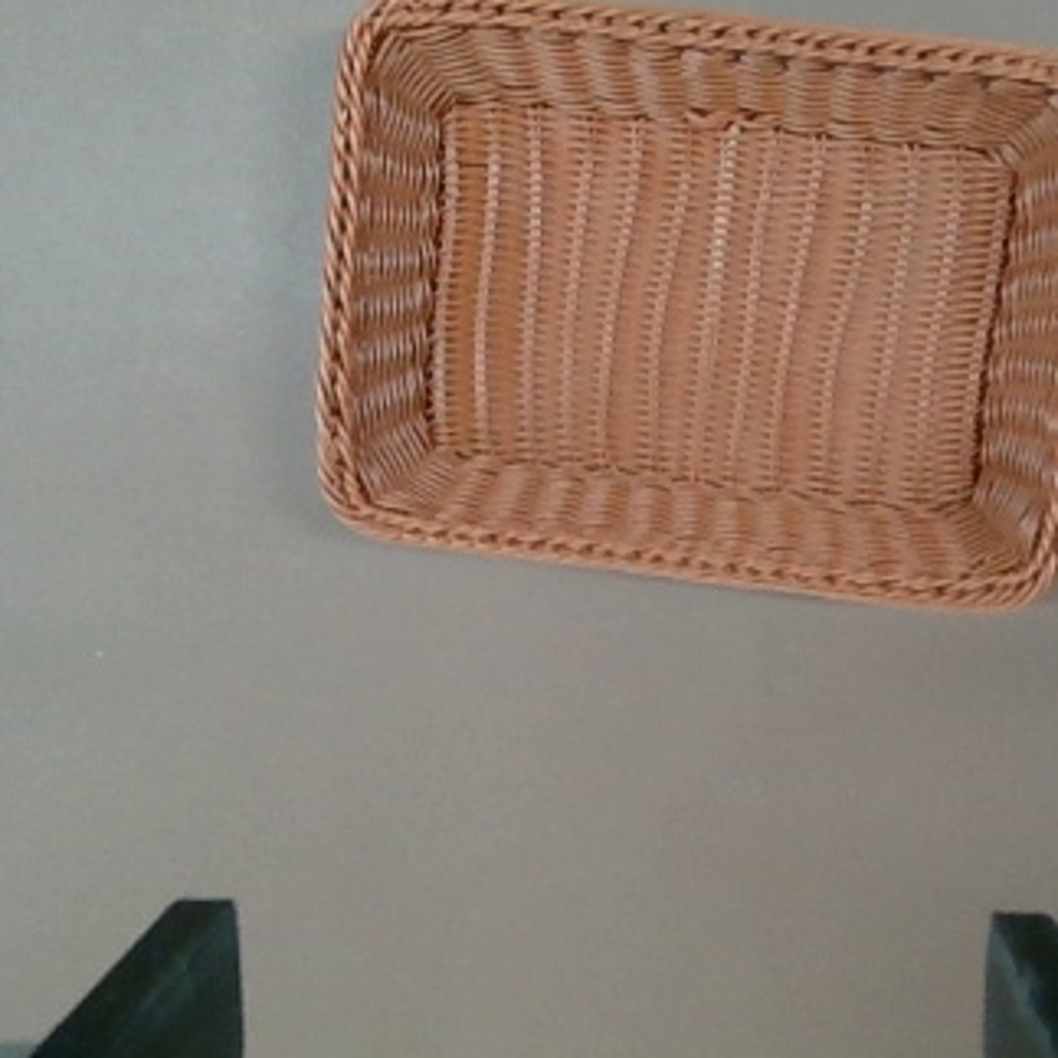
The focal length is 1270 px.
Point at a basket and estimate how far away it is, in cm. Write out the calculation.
Position in the image: (709, 293)
Edges: (681, 576), (743, 19)
Size in pixels = √((743 - 681)² + (576 - 19)²) = 560 px
True size ≈ 24.7 cm
Depth = focal length × true size / size in pixels = 1270 × 24.7 / 560 = 56.0 cm
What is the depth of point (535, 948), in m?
0.67
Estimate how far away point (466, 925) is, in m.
0.67
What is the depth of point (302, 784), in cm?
66.6
